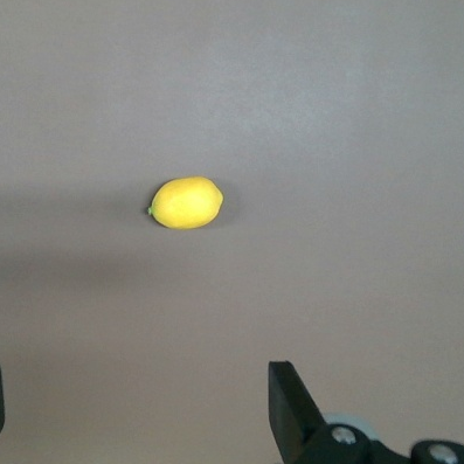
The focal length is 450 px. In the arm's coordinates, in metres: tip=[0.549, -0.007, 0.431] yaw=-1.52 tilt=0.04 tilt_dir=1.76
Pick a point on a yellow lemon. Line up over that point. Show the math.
Yellow lemon: pixel (187, 202)
Spot straight below the gripper: (168, 215)
Gap right in the image ~ 0.023 m
Gap up in the image ~ 0.016 m
Image right, in the arm's axes = (cos(yaw), sin(yaw)) = (cos(-1.52), sin(-1.52)) = (0.051, -0.999)
Image up, in the arm's axes = (-sin(yaw), cos(yaw)) = (0.999, 0.051)
Move = gap right * image right + gap up * image up = 0.023 * (0.051, -0.999) + 0.016 * (0.999, 0.051) = (0.017, -0.022) m
Target = tip + move = (0.549, -0.007) + (0.017, -0.022) = (0.566, -0.029) m
Distance to move = sqrt(0.017**2 + (-0.022)**2) = 0.028 m
Lined up already (within 0.02 m)? 0.028 >= 0.02, so no
